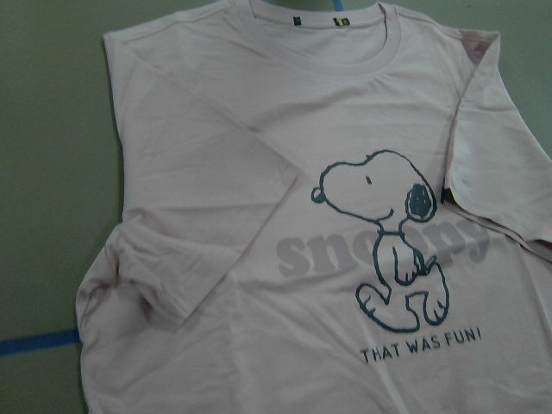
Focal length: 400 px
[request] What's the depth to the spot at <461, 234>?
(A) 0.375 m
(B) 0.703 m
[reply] (A)
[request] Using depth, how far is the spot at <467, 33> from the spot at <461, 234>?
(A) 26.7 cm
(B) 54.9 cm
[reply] (A)
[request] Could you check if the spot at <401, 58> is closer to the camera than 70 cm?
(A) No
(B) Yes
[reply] (B)
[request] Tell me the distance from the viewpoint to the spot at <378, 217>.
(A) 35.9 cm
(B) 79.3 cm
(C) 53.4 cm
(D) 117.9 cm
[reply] (A)
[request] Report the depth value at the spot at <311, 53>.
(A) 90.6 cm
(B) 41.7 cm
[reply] (B)
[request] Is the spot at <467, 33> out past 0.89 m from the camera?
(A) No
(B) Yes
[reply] (A)
